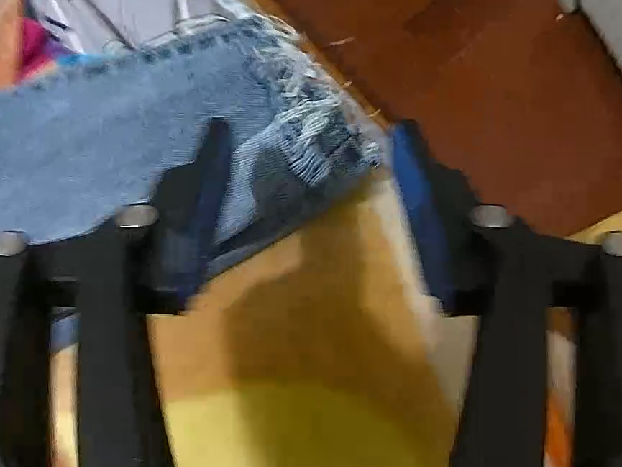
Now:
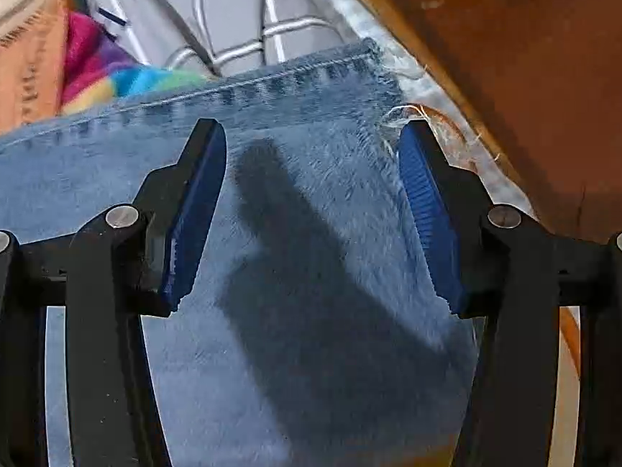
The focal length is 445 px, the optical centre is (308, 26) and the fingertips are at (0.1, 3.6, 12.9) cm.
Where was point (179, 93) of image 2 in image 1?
[111, 59]
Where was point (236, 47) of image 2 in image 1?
[155, 37]
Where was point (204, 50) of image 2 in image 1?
[131, 44]
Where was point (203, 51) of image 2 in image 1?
[130, 45]
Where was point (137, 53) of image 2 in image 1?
[77, 49]
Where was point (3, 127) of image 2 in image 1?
out of view
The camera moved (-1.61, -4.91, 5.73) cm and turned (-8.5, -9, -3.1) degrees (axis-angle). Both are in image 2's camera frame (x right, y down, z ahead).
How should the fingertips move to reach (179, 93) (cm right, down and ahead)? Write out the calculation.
Same point in image 1: (111, 59)
Lens distortion: noticeable, but triangulation still works here
Corrected for the turn = (111, 59) rotated by (8.5, 9, 3.1) degrees = (190, -16)
Shift in y = -16 - 93 = -109 px
Pixels from centre = -16 - 26 = -42 px
Depth = (focal length * move down - pixels from centre * move ahead) / shift = (445 * (-4.91) - (-42) * 5.73) / (-109) = (-2184.95 - (-240.66)) / (-109) = -1944.29 / (-109) = 17.8 cm
Right of the camera ≈ -5.3 cm
Down from the camera ≈ 2.8 cm
From the fingertips = (right, down, depth) - fingertips = (-5.3, 2.8, 17.8) - (0.1, 3.6, 12.9) = (-5.4, -0.8, 4.9) cm
Between the fingers? no
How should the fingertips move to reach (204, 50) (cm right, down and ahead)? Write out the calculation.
Same point in image 1: (131, 44)
Lens distortion: small
Corrected for the turn = (131, 44) rotated by (8.5, 9, 3.1) degrees = (208, -29)
Shift in y = -29 - 50 = -79 px
Pixels from centre = -29 - 26 = -55 px
Depth = (focal length * move down - pixels from centre * move ahead) / shift = (445 * (-4.91) - (-55) * 5.73) / (-79) = (-2184.95 - (-315.15)) / (-79) = -1869.8 / (-79) = 23.7 cm
Right of the camera = (x - centre x) * depth / focal length = (204 - 308) * 23.7 / 445 = -5.5 cm
Down from the camera = (y - centre y) * depth / focal length = (50 - 26) * 23.7 / 445 = 1.3 cm
From the fingertips = (right, down, depth) - fingertips = (-5.5, 1.3, 23.7) - (0.1, 3.6, 12.9) = (-5.6, -2.3, 10.8) cm
Between the fingers? no
